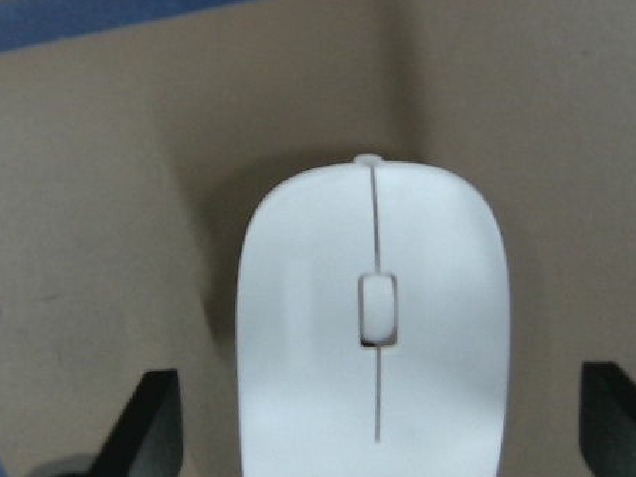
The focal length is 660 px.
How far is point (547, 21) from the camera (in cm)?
13.7
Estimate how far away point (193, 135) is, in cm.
14.0
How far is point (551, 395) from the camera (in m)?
0.173
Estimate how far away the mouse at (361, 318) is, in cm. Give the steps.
True size ≈ 5.7 cm
Endpoints: (237, 318), (509, 318)
Size in the image = 509 − 237 = 272 px
Distance from the camera = focal length × true size ÷ size in the image = 660 × 5.7 ÷ 272 = 13.8 cm
